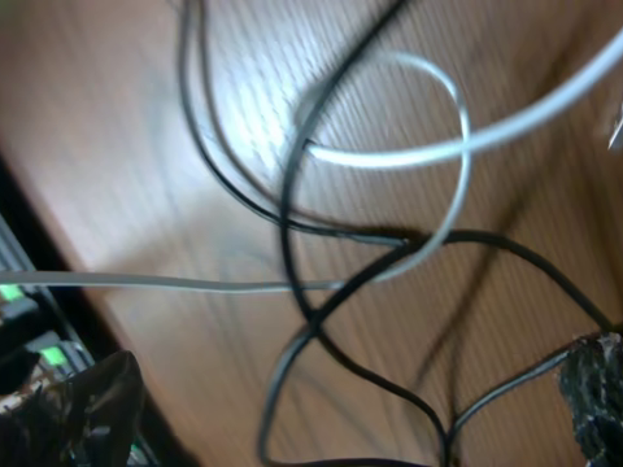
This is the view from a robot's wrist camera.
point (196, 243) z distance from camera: 275 mm
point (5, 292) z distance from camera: 350 mm
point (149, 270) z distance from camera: 303 mm
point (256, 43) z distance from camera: 208 mm
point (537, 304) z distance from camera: 199 mm
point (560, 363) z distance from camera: 206 mm
